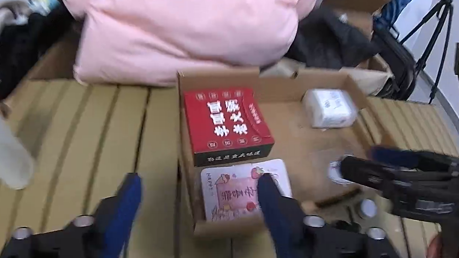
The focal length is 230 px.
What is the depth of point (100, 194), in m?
0.258
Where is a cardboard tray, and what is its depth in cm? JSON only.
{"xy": [307, 150], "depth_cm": 31.2}
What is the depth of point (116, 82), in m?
0.373
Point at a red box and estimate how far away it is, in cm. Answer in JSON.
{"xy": [229, 130], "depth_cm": 29.0}
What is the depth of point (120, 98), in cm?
37.1
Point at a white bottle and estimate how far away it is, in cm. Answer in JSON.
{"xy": [12, 164], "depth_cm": 21.8}
